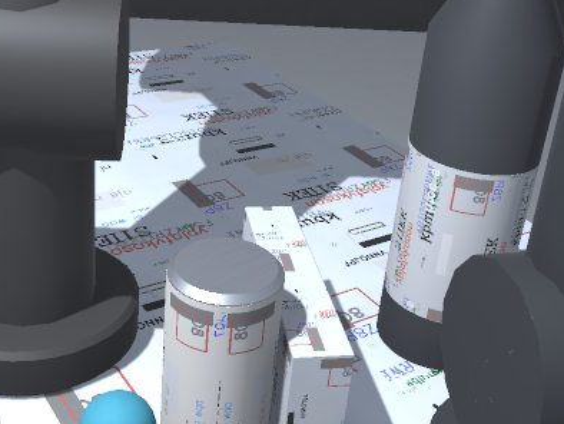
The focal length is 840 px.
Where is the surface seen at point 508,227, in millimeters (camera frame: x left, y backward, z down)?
(-149, -551, 10)

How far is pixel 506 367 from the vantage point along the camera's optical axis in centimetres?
41.4

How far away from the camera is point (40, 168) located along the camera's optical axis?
49.3cm

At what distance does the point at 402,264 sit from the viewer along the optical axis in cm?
58.3

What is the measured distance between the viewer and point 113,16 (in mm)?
461

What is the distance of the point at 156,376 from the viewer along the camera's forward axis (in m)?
0.566

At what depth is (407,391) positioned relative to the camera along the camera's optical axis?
1.891ft

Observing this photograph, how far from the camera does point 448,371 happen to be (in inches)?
18.76

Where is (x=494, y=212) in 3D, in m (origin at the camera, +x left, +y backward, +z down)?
(-0.137, -0.539, 0.000)

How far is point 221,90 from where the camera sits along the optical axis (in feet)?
3.416

